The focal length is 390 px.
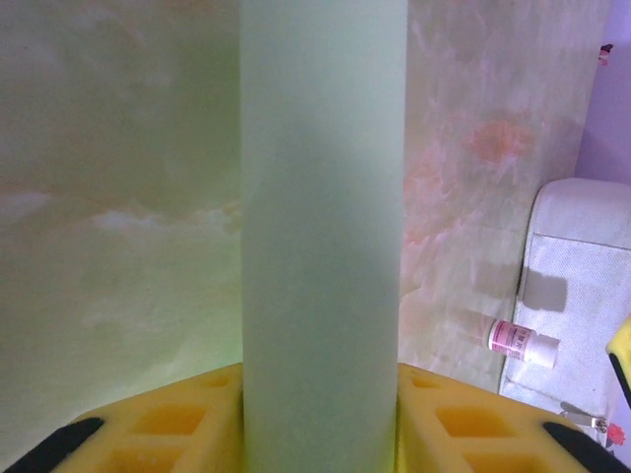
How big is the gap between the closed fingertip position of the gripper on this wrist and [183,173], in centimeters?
5.7

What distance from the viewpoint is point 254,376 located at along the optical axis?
0.204ft

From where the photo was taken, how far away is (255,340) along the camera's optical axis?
2.42 inches

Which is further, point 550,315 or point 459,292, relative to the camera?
point 550,315

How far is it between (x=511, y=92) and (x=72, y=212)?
0.927ft

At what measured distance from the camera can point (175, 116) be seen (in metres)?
0.094

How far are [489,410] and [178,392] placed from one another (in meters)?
0.058

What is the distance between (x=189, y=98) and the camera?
96 millimetres

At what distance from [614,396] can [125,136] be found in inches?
16.80

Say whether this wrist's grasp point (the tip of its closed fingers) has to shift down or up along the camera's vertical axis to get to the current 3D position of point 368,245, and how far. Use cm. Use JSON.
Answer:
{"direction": "up", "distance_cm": 2.8}

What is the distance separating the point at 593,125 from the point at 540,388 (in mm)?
383

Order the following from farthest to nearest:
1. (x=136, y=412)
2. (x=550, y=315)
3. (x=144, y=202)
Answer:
(x=550, y=315)
(x=144, y=202)
(x=136, y=412)

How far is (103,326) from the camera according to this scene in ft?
0.296

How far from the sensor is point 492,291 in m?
0.325

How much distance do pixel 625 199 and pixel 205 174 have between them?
378 mm

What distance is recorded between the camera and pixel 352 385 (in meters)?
0.060

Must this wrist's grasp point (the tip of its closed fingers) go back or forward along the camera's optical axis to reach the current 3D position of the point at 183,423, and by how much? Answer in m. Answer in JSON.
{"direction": "back", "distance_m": 0.025}

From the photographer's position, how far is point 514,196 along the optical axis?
12.60 inches

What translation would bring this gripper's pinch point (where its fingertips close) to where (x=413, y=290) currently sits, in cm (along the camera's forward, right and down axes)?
(11.6, 5.2, 0.0)

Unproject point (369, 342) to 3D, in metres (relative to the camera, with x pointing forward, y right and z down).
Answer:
(0.060, 0.008, 0.016)

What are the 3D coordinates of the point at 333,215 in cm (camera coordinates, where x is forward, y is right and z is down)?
(5.6, 0.3, -0.3)

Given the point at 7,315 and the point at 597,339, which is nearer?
the point at 7,315

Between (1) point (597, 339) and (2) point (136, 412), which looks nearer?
(2) point (136, 412)

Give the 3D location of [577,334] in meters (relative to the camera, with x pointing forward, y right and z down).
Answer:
(0.349, 0.238, 0.090)

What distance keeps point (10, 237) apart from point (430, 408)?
8.5 centimetres

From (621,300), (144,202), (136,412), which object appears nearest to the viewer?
(136,412)

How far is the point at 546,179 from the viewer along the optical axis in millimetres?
396
